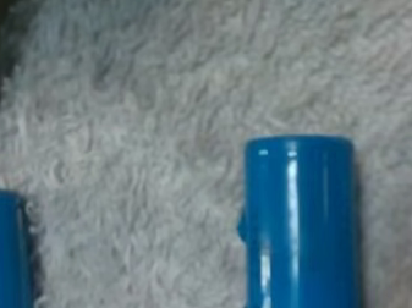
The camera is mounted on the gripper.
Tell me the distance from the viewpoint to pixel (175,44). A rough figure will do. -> 14 cm
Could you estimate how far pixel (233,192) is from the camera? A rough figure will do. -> 14 cm
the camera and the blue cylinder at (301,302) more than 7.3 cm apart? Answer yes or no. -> Yes
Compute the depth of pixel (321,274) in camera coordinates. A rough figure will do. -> 10 cm
